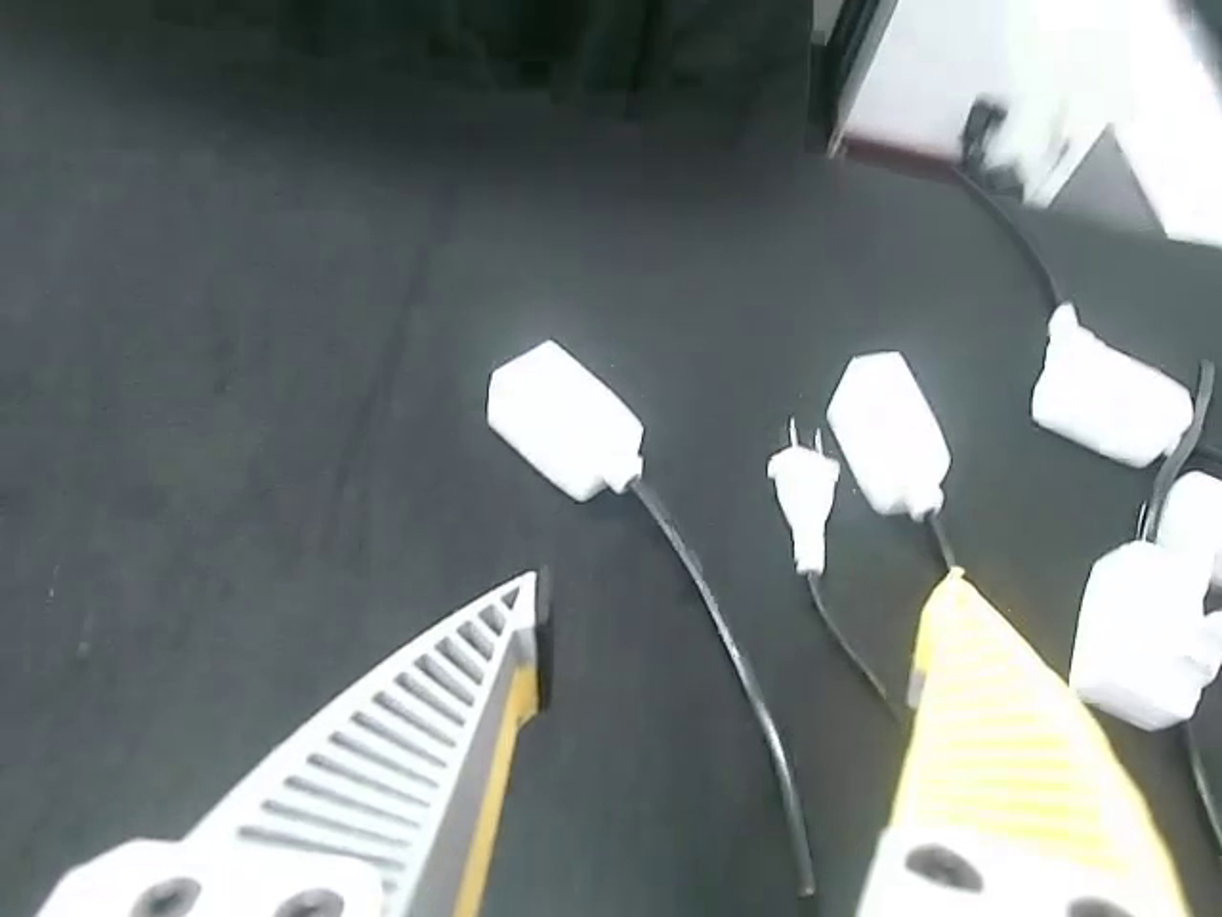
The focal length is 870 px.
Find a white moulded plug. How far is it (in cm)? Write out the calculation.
Pixel: (881, 415)
Opposite edges: (852, 361), (929, 515)
Apparent span = sqrt((929 - 852)^2 + (515 - 361)^2) = 172 px
Real span: about 6.1 cm
Distance = focal length * real span / apparent span = 870 * 6.1 / 172 = 30.9 cm
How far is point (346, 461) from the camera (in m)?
0.280
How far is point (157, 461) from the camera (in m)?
0.268
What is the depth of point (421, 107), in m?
0.407
